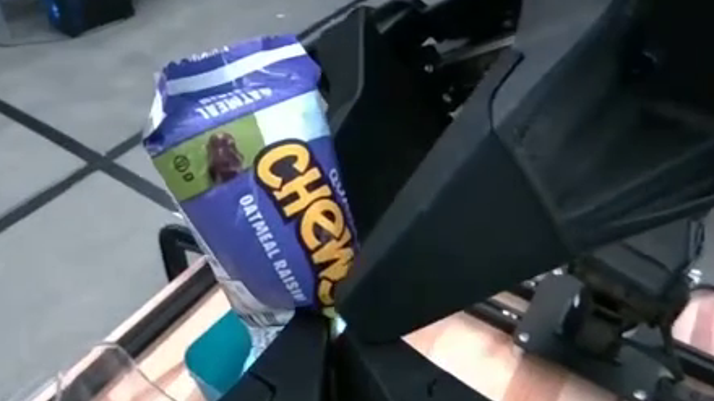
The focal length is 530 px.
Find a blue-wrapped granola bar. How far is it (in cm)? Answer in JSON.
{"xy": [252, 171], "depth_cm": 9.5}
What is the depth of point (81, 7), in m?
3.160
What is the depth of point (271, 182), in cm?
9.5
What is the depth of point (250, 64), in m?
0.096
